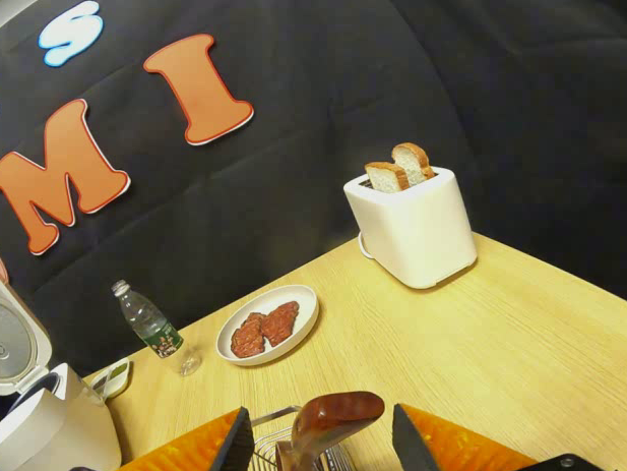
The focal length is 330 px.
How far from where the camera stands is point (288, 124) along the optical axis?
0.689 m

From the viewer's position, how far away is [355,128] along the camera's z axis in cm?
71.5

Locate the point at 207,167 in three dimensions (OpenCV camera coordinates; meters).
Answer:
(-0.231, -0.174, 0.680)

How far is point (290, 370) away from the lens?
40.9 centimetres

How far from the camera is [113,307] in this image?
0.706 m

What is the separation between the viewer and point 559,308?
0.928 ft

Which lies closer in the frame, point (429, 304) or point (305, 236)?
point (429, 304)

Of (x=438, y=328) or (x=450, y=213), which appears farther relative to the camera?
(x=450, y=213)

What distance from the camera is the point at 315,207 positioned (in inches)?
29.60

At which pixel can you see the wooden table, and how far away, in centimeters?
[524,351], 26.1 centimeters

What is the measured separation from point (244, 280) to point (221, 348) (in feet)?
0.915

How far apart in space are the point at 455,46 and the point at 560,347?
72.4 centimetres

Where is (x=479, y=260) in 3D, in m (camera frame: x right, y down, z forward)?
(0.249, 0.038, 0.444)

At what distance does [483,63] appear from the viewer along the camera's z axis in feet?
1.827

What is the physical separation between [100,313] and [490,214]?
1090 millimetres

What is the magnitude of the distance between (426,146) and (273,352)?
640 millimetres

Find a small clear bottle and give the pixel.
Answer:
(152, 325)

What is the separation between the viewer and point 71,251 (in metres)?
0.645

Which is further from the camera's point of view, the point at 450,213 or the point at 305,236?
the point at 305,236

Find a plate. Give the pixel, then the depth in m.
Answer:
[267, 325], 0.527 m

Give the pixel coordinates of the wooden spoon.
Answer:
(321, 428)

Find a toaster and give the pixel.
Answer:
(413, 224)
